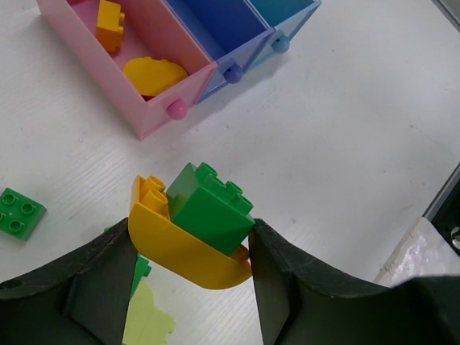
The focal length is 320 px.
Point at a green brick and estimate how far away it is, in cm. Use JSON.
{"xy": [212, 209], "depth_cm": 12.7}
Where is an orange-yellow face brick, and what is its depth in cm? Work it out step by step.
Position in the image: (109, 21)
Endpoints: (96, 25), (122, 27)
Apparent span = √((122 - 96)² + (27 - 25)²) = 26 px
Actual span ≈ 2.4 cm
Distance = focal length × actual span / apparent span = 320 × 2.4 / 26 = 29.5 cm
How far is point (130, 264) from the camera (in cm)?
13.4
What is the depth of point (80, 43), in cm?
27.4
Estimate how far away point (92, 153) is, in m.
0.295
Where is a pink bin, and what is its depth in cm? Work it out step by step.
Position in the image: (155, 35)
Endpoints: (88, 71), (169, 9)
Apparent span = √((169 - 88)² + (71 - 9)²) = 102 px
Actual span ≈ 9.4 cm
Distance = focal length × actual span / apparent span = 320 × 9.4 / 102 = 29.5 cm
